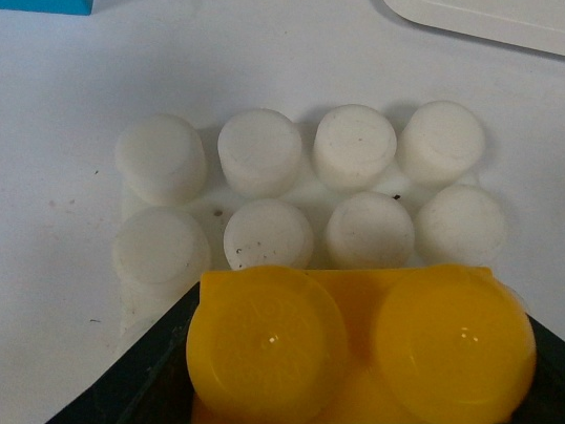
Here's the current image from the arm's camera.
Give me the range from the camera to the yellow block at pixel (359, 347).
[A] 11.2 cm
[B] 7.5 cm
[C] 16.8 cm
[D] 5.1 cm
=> B
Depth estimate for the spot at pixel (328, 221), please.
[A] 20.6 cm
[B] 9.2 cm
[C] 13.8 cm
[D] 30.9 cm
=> C
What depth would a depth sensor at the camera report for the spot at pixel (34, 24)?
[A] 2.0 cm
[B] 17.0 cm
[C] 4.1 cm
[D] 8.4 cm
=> B
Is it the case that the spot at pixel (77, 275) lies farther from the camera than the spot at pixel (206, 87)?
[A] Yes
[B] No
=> B
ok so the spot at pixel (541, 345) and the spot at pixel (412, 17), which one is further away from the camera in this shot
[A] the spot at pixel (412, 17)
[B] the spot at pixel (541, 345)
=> A
